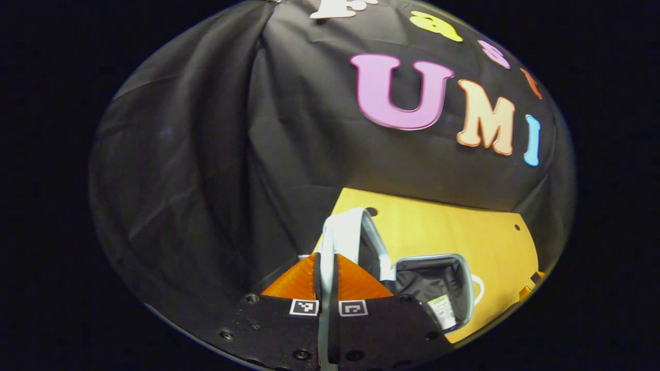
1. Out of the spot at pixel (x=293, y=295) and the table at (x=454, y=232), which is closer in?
The spot at pixel (x=293, y=295) is closest.
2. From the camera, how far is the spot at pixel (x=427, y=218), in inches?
I'd estimate 23.3 inches.
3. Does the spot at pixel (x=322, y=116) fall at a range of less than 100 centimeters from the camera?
Yes.
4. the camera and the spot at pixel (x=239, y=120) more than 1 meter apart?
No.
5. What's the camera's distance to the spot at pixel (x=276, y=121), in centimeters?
That's 58.0 centimeters.
